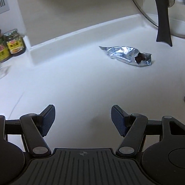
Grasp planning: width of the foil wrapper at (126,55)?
The foil wrapper at (126,55): about 4 cm.

